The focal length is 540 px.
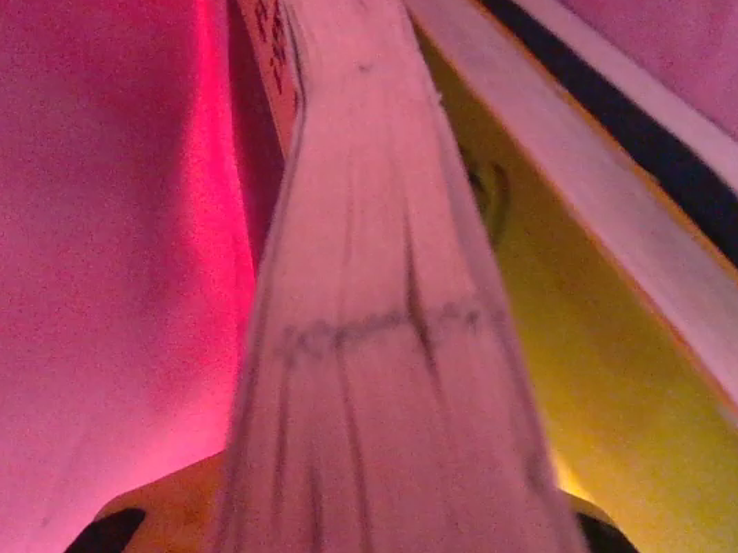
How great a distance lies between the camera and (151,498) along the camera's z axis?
6.6cm

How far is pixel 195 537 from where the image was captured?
0.197 ft

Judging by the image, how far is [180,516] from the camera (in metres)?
0.063

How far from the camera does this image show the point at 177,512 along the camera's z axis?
64mm

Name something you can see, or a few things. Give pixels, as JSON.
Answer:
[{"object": "book", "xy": [375, 341]}]
